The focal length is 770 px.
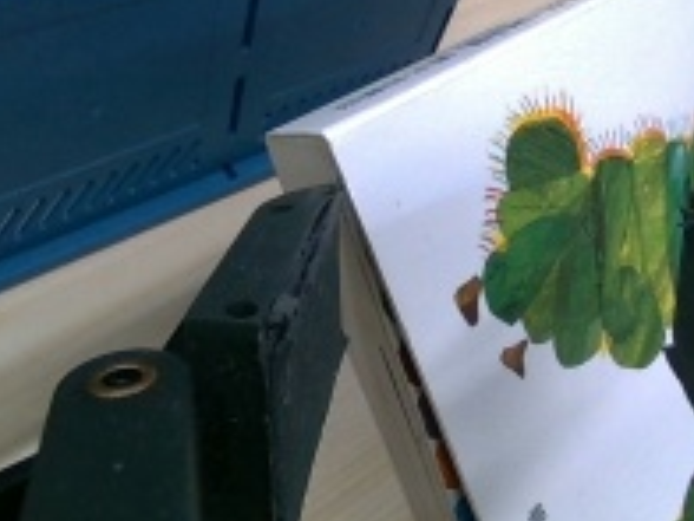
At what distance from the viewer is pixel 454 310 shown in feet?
0.325

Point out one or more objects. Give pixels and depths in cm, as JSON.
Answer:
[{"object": "cover", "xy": [621, 228], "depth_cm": 13.3}]

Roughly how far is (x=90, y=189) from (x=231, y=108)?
0.044 meters

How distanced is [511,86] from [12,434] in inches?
6.23

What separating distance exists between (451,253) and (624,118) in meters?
0.051

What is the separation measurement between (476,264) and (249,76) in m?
0.135

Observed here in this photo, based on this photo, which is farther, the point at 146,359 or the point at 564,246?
the point at 564,246

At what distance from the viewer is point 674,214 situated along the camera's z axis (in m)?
0.142

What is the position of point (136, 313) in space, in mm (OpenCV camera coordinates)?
(-57, 14, 225)

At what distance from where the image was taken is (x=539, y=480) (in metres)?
0.114

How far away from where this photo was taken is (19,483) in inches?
2.81

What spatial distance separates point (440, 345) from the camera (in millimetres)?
98

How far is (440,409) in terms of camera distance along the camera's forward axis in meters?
0.099

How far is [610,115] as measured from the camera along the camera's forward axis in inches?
4.85

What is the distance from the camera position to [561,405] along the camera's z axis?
0.117m

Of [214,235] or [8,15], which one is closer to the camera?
[8,15]

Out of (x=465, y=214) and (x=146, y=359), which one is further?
(x=465, y=214)

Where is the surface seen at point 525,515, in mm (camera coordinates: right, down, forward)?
(26, 37, 112)
